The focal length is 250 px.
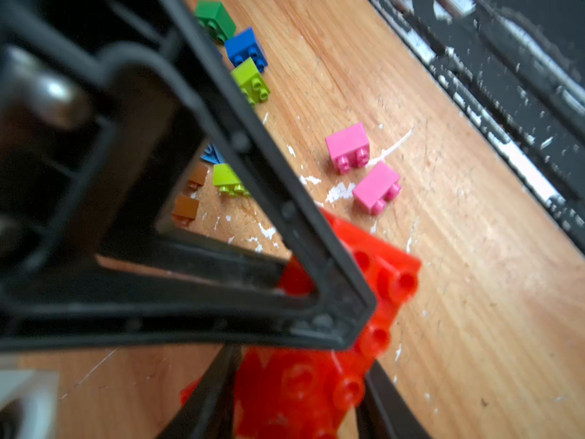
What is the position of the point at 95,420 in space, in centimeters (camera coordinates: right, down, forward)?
(-20.8, 19.9, 26.9)

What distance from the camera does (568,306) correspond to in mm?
166

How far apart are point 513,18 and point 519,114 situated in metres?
0.080

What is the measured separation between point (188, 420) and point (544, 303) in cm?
22.9

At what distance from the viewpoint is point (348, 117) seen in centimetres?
22.9

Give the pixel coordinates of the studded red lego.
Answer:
[378,281]

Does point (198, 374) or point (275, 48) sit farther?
point (275, 48)

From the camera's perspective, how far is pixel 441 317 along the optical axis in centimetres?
18.7

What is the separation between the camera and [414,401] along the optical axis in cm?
18.6

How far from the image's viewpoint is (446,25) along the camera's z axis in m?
0.214

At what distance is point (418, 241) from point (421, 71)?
14.2 centimetres

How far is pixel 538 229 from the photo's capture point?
0.176 metres

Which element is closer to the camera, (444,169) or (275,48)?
(444,169)

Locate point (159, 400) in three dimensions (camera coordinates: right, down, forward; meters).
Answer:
(-0.131, 0.167, 0.249)

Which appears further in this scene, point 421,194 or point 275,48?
point 275,48

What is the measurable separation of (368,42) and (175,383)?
1.193ft

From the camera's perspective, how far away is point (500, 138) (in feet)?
0.624

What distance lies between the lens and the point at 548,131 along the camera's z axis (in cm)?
18.2
